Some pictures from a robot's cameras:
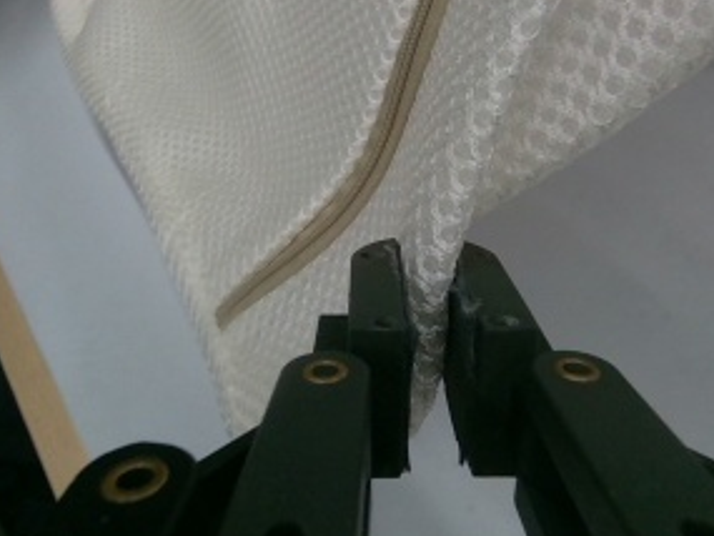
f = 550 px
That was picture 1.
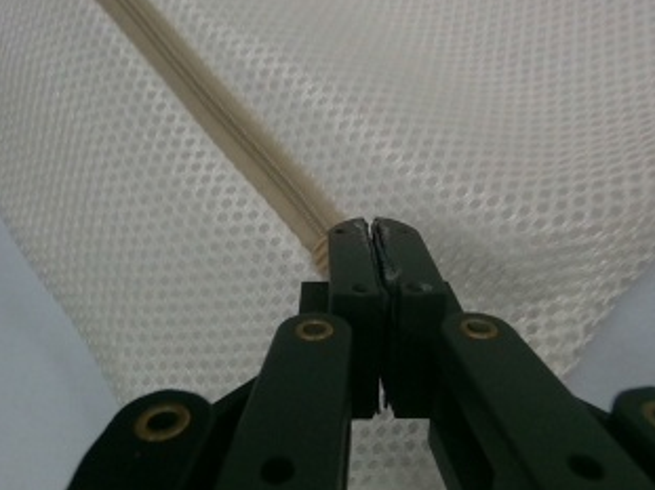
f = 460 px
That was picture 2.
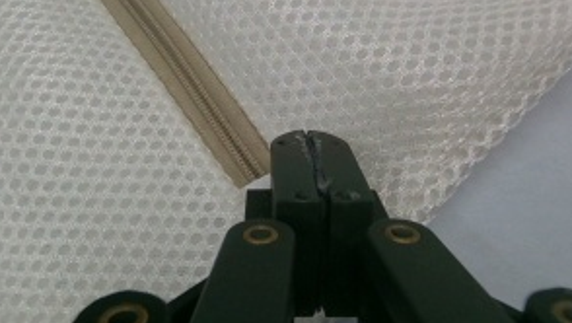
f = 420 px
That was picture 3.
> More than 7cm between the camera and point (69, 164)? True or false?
true
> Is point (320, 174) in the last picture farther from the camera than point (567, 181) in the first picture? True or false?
false
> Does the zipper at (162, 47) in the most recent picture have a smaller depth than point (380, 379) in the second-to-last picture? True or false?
false
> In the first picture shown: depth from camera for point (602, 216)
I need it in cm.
19.4
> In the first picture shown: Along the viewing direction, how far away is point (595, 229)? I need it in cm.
19.3
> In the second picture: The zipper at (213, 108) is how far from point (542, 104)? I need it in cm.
9.6
